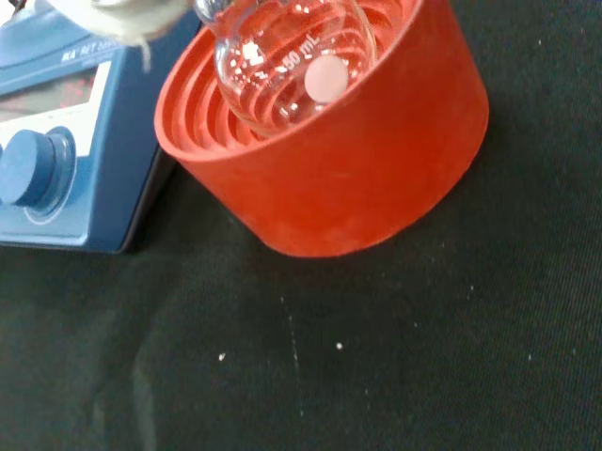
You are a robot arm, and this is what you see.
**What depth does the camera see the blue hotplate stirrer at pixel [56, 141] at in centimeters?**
The camera depth at the blue hotplate stirrer at pixel [56, 141] is 22.9 cm.

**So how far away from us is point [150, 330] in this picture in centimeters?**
From where the picture was taken, point [150, 330] is about 20.2 cm away.

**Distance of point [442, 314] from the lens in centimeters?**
Relative to the camera, point [442, 314] sits at a depth of 14.6 cm.

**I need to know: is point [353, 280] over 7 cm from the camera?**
yes

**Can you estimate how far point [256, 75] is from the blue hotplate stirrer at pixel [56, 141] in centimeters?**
The direct distance between the blue hotplate stirrer at pixel [56, 141] and point [256, 75] works out to 10.7 cm.

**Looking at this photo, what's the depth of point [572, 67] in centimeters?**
Point [572, 67] appears at a camera distance of 17.1 cm.

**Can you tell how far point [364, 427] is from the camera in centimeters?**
Point [364, 427] is at a depth of 14.0 cm.

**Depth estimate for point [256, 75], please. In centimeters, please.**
In camera coordinates, point [256, 75] has a depth of 16.3 cm.

